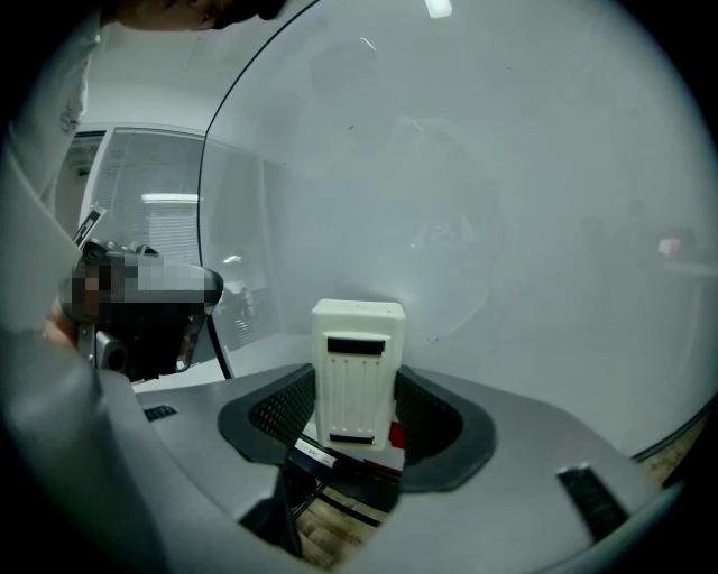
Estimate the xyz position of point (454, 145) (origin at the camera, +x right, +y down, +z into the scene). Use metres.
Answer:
(0.057, -0.085, 0.077)

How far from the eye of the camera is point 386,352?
100 mm

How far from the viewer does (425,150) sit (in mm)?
86

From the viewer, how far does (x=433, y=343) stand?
0.104m

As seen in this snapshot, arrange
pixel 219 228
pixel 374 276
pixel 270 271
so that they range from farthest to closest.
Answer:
pixel 219 228 > pixel 270 271 > pixel 374 276

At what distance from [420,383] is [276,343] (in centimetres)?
18.9

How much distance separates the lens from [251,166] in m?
0.185

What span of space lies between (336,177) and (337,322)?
0.364ft

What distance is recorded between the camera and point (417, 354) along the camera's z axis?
111 millimetres

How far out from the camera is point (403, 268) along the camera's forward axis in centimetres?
10.8

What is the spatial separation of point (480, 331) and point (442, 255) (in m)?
0.052

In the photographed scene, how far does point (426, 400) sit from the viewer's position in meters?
0.071

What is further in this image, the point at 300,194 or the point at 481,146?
the point at 300,194

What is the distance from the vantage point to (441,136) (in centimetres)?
7.9

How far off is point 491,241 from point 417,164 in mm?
65

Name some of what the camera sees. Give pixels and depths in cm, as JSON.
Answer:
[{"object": "eraser", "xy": [357, 363], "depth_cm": 10.1}]

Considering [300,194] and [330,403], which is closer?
[330,403]

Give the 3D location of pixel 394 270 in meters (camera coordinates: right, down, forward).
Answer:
(0.023, -0.009, 0.111)
